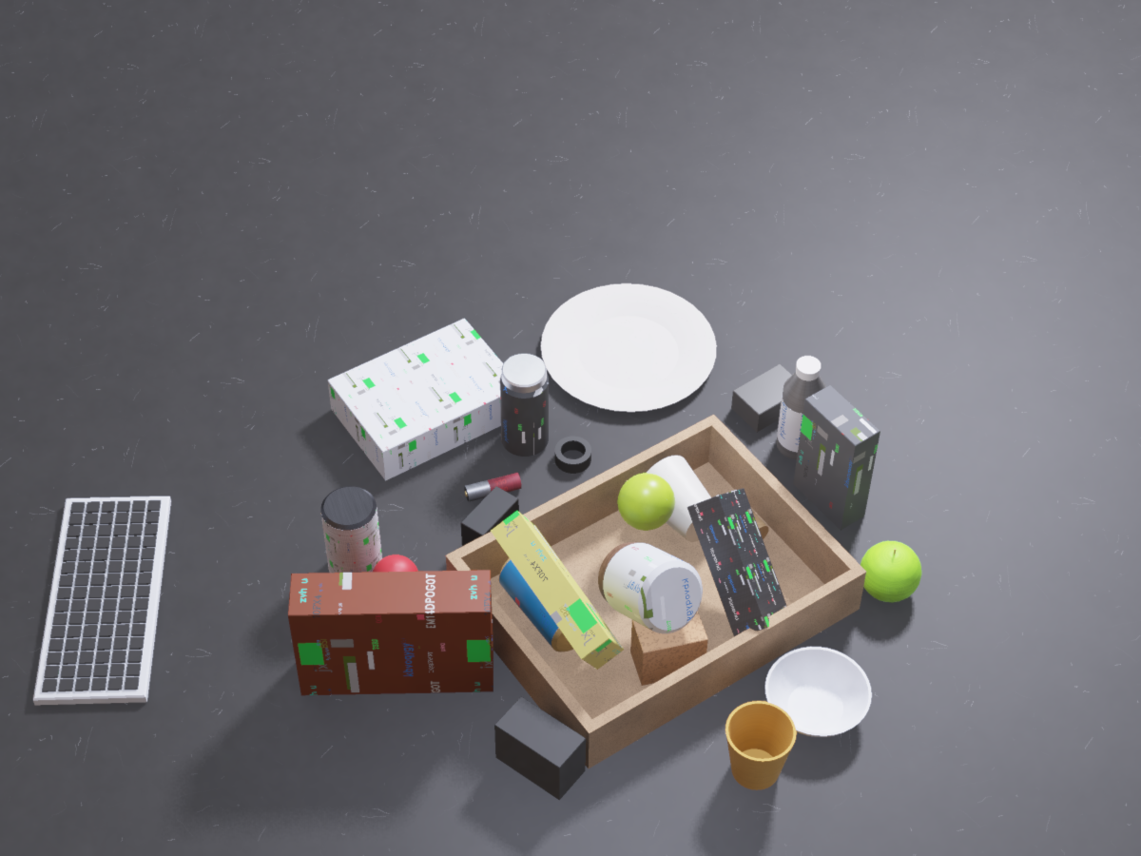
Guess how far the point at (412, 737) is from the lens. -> The point at (412, 737) sits about 2.33 meters away.
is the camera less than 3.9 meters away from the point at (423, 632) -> yes
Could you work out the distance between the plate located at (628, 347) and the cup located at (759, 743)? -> About 0.64 meters.
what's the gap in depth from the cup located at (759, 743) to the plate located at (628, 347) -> It's 0.42 meters deeper.
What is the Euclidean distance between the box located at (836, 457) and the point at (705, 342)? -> It's about 0.34 meters.
